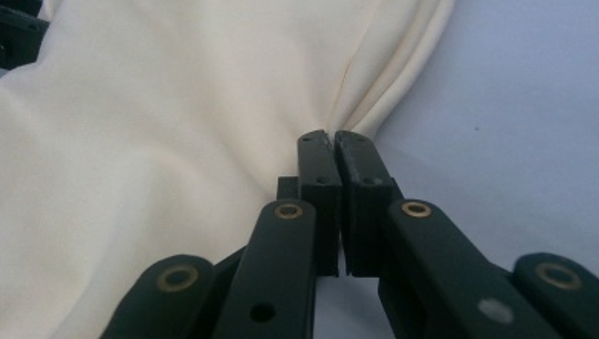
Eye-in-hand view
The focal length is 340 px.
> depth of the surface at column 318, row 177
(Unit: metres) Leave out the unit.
0.081
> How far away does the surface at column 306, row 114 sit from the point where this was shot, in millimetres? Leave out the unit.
115
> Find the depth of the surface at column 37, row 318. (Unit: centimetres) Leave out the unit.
11.1
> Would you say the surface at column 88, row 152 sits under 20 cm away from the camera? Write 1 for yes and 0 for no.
1
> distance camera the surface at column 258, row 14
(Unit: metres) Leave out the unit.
0.144
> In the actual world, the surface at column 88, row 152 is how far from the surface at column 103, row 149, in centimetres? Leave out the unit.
0.7
